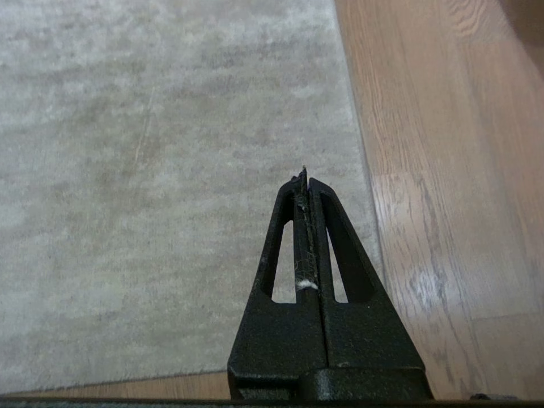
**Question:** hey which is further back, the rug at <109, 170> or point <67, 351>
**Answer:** The rug at <109, 170> is further away.

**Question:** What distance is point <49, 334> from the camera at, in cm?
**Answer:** Approximately 66.6 cm.

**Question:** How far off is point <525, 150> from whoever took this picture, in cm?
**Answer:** The camera is 76.1 cm from point <525, 150>.

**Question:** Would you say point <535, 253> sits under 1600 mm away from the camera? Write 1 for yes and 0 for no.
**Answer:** 1

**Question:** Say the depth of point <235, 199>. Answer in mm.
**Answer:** Roughly 733 mm from the viewpoint.

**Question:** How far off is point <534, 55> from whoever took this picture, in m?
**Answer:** Point <534, 55> sits about 0.839 m away.

